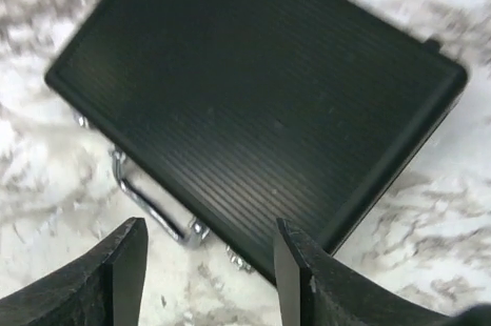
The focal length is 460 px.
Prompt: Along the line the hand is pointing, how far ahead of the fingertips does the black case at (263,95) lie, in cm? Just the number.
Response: 18.7

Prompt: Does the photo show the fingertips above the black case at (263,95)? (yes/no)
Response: no

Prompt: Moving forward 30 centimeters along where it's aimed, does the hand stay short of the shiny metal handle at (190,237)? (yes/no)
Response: no

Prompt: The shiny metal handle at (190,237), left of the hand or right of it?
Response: left

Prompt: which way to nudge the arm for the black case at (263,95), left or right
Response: right

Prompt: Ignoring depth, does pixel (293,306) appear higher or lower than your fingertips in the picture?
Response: lower

